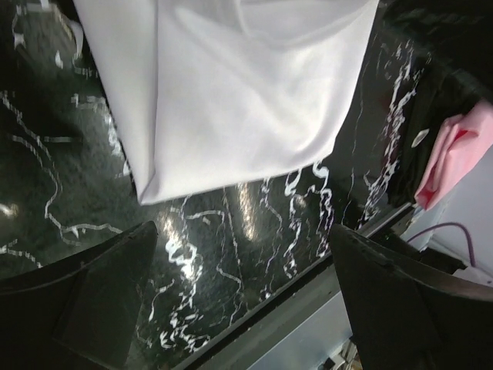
Please report the distance between the fingertips and the white cloth located at (x=229, y=92). Answer in a sentence. The white cloth located at (x=229, y=92) is 0.09m away.
